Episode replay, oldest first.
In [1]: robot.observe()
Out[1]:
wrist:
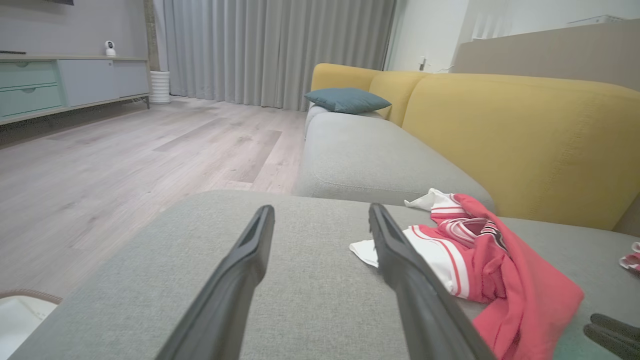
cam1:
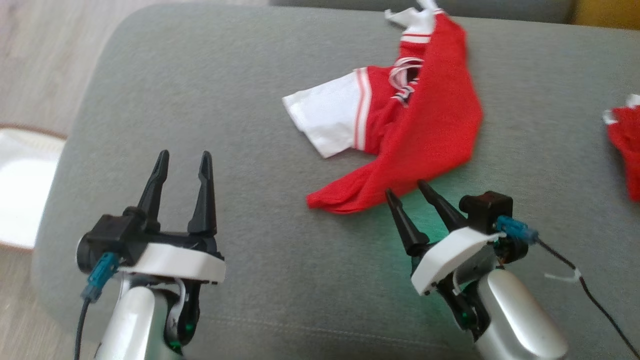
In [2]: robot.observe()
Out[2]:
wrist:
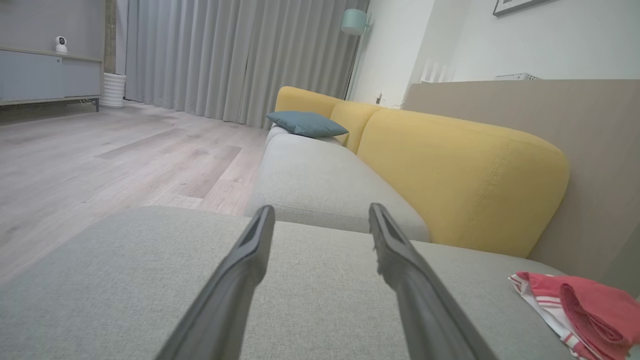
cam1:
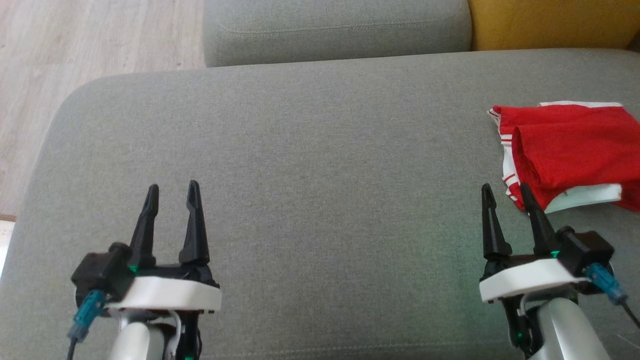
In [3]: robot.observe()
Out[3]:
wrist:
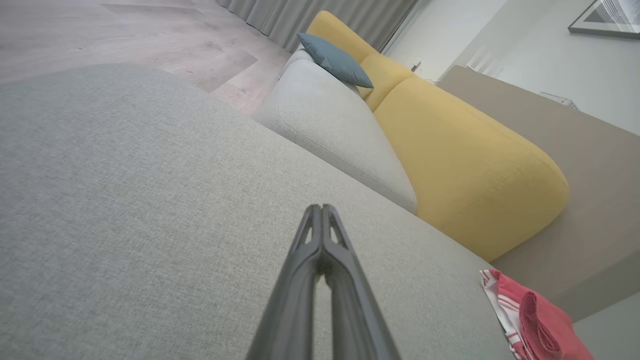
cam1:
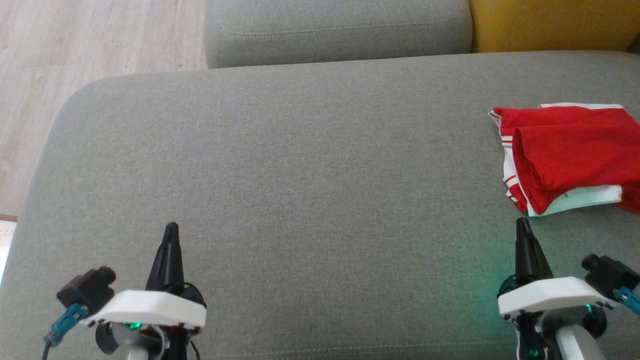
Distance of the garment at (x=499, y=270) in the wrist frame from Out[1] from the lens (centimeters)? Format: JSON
{"estimate_cm": 26.3}
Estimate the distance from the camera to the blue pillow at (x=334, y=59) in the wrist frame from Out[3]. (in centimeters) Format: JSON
{"estimate_cm": 157.3}
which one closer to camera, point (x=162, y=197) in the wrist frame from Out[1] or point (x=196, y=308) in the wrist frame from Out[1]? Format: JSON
{"estimate": "point (x=196, y=308) in the wrist frame from Out[1]"}
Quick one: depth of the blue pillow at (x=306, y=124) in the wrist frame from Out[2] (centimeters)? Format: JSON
{"estimate_cm": 173.4}
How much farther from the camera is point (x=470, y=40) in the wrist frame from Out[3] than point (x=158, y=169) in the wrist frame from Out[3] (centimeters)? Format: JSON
{"estimate_cm": 139.4}
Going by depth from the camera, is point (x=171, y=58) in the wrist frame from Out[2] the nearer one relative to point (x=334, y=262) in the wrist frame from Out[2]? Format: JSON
{"estimate": false}
